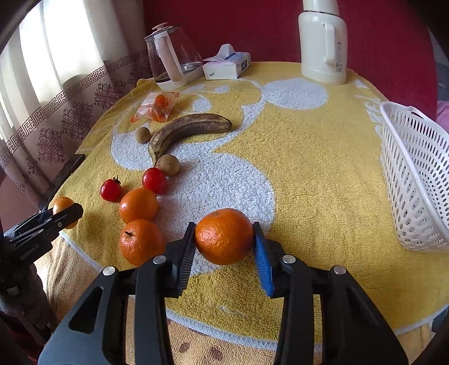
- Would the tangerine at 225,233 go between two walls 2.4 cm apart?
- no
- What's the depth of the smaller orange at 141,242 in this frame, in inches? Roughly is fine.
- approximately 4 in
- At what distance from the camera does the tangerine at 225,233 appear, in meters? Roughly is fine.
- approximately 0.10 m
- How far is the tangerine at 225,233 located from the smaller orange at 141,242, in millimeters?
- approximately 64 mm
